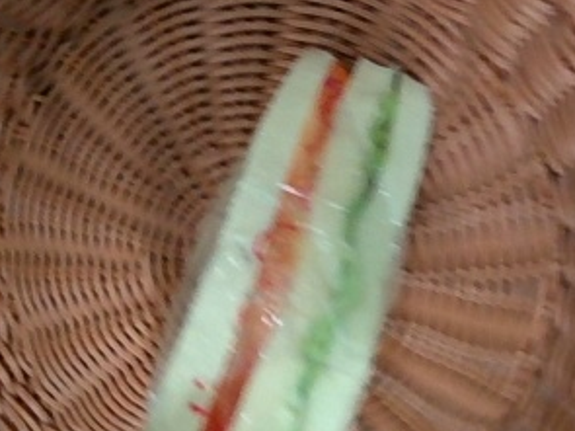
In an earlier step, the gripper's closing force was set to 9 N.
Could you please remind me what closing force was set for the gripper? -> It was set to 9 N.
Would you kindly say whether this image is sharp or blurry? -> The image is rather blurry, with soft detail throughout.
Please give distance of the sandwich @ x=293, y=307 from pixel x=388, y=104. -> 7.5 centimetres.
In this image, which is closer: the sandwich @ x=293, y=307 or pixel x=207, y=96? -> The sandwich @ x=293, y=307.
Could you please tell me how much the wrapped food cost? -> I'm sorry, but the photo doesn't show its price, so I can't tell.
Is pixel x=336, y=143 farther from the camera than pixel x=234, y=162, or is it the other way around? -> Pixel x=234, y=162.
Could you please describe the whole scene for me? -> A layered sandwich in clear wrapping lies in a brown woven wicker basket. It has pale bread with one reddish-orange filling layer and one green layer. The basket's weave fills the rest of the view.
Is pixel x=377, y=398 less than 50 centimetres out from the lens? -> Yes.
